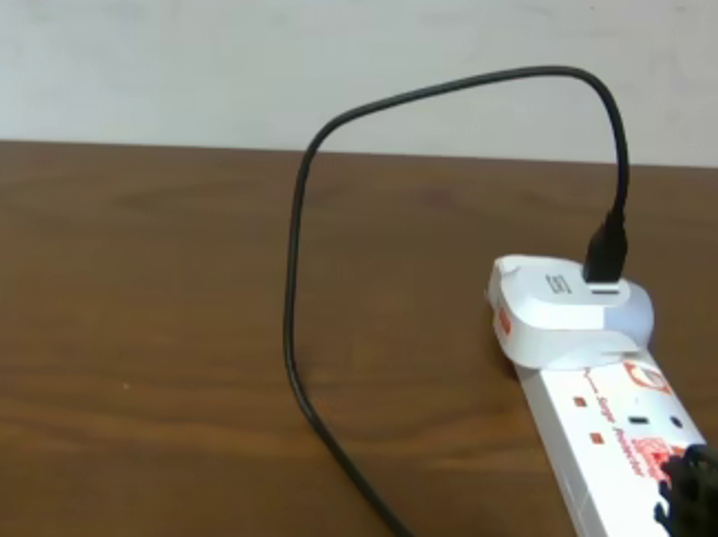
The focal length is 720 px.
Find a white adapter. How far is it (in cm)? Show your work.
Position in the image: (573, 328)
Edges: (543, 445), (672, 394)
Size in pixels = √((672 − 543)² + (445 − 394)²) = 139 px
Physical size ≈ 6.6 cm
Distance from the camera = focal length × physical size / size in pixels = 720 × 6.6 / 139 = 34.2 cm
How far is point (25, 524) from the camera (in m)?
0.282
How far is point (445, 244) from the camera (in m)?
0.472
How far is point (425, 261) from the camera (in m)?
0.455
